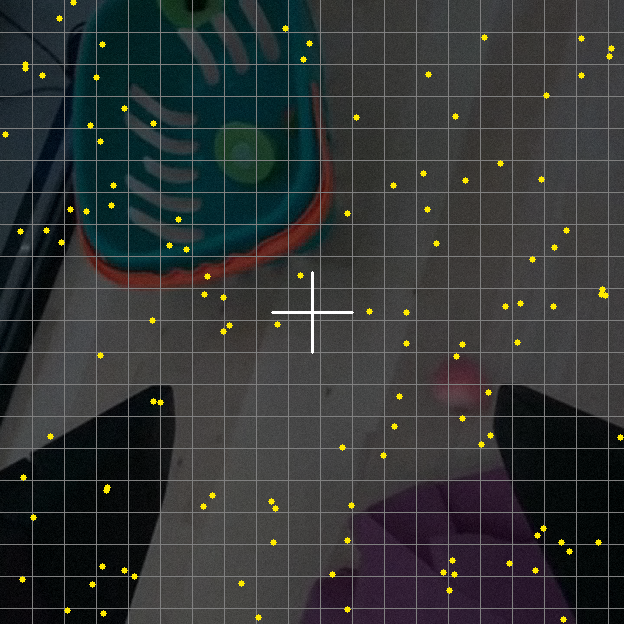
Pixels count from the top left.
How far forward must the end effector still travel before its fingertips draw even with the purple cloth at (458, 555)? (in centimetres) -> Approximately 10.6 cm.
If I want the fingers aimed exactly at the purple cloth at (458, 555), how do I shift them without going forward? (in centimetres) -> Slide 6.7 cm to the right and 13.3 cm down.
